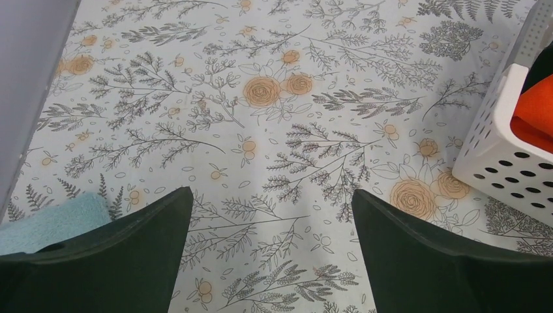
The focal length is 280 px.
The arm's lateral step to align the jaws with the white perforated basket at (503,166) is 16.1 cm to the right.
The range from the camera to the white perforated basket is 19.5 cm.
